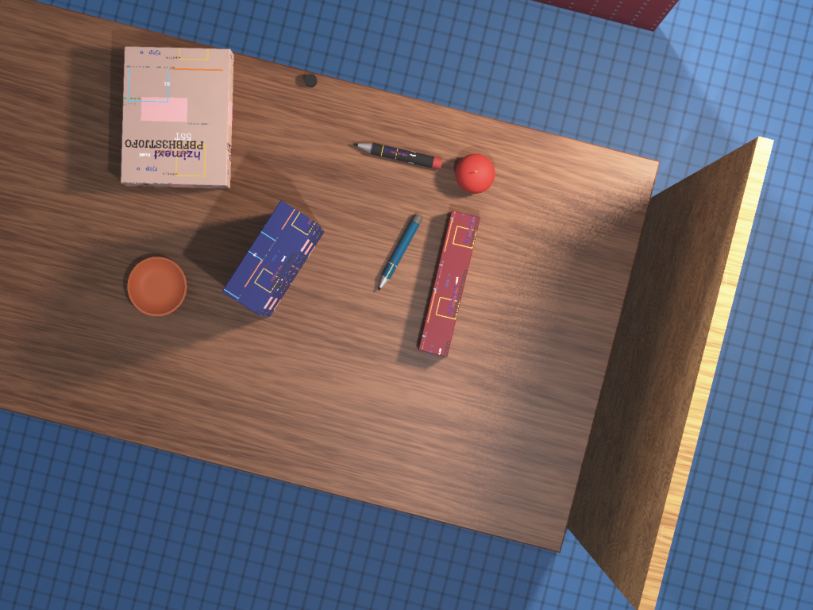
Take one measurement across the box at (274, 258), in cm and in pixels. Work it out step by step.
Actual size ≈ 15.2 cm
Opposite edges: (244, 306), (303, 214)
Apparent size = √((303 − 244)² + (306 − 214)²) = 109 px
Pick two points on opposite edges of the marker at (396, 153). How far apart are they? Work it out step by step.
Actual size ≈ 13.5 cm
Opposite edges: (353, 144), (441, 164)
Apparent size = √((441 − 353)² + (164 − 144)²) = 90 px
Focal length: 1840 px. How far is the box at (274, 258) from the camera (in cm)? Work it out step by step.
Distance = focal length × actual size ÷ apparent size = 1840 × 15.2 ÷ 109 = 256.6 cm
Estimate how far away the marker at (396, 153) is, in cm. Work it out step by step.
Distance = focal length × actual size ÷ apparent size = 1840 × 13.5 ÷ 90 = 276.0 cm
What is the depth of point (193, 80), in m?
2.730
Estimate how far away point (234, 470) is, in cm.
355.2
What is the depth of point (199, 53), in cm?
273.1
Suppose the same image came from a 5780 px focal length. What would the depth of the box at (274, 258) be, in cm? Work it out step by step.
Distance = focal length × actual size ÷ apparent size = 5780 × 15.2 ÷ 109 = 806.0 cm
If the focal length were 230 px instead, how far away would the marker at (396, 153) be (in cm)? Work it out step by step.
Distance = focal length × actual size ÷ apparent size = 230 × 13.5 ÷ 90 = 34.5 cm
